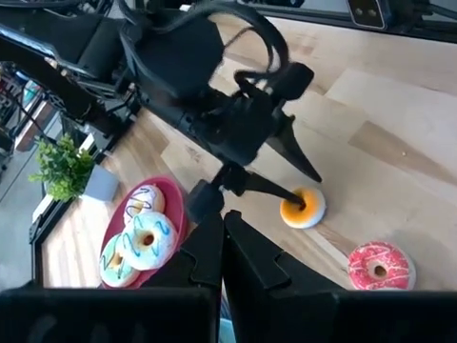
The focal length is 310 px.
Query: Would a person facing the camera need to reach to their right to get the pink donut @ (382,268)?
Result: no
Query: Which side of the orange donut @ (302,217), left or right, should a spoon go if it must sit between the orange donut @ (302,217) and the pink donut @ (382,268) in the picture?
Result: right
Query: Would the left arm have the shorter reach to the orange donut @ (302,217), if arms stood at the photo's left and right edges?
Result: no
